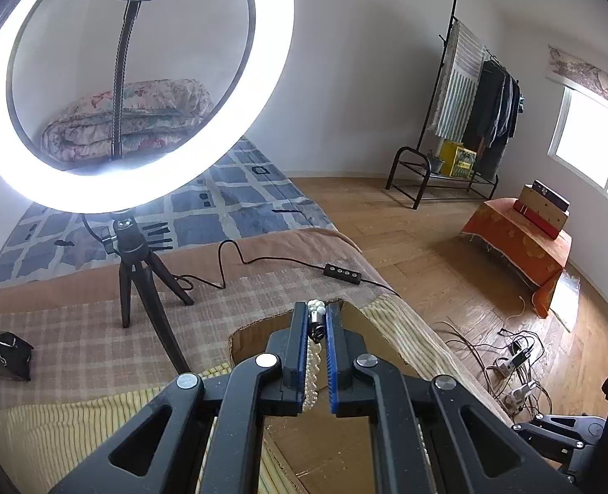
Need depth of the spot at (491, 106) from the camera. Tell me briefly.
The spot at (491, 106) lies at roughly 4.5ft from the camera.
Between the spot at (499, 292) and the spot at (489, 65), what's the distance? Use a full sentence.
The distance separating the spot at (499, 292) and the spot at (489, 65) is roughly 5.9ft.
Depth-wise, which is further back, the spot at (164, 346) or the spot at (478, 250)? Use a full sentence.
Between the spot at (164, 346) and the spot at (478, 250), the object deeper in the scene is the spot at (478, 250).
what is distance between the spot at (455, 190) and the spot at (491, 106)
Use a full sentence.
The segment joining the spot at (455, 190) and the spot at (491, 106) has a length of 3.5ft.
